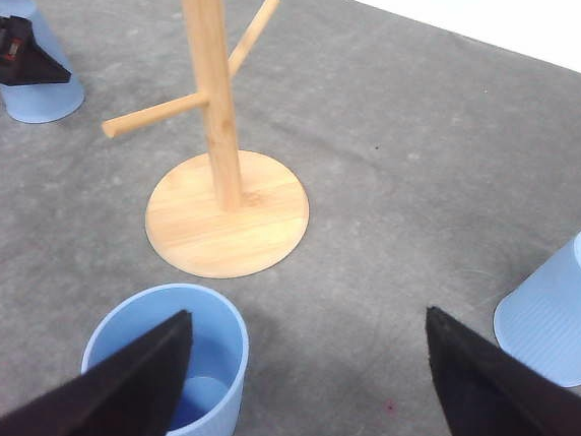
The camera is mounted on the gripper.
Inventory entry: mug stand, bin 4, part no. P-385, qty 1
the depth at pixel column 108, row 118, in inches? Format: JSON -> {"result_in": 20.9}
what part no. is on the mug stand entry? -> The part number is P-385.
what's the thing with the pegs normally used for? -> It's normally used for hanging mugs or cups.
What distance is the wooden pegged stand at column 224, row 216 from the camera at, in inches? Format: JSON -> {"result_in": 16.7}
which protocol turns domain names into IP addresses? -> DNS
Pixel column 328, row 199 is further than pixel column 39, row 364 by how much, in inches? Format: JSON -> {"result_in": 4.2}
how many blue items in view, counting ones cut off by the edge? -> Three
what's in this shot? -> A wooden stand with pegs on a dark grey surface, with blue cups around it and black gripper parts in view.
